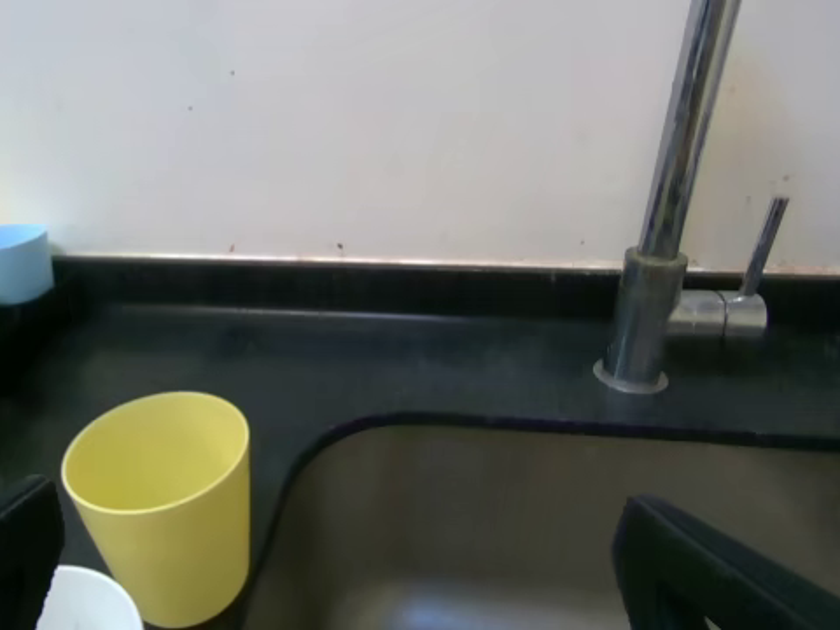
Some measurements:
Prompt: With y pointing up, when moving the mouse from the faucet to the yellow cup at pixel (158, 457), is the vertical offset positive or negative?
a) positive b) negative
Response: b

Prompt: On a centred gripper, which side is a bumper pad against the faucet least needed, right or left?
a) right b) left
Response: b

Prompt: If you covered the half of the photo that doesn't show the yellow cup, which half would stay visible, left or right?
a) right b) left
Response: b

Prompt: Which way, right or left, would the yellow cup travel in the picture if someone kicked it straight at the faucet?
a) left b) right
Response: b

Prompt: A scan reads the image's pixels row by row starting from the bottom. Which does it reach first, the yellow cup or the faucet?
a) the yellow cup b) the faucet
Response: a

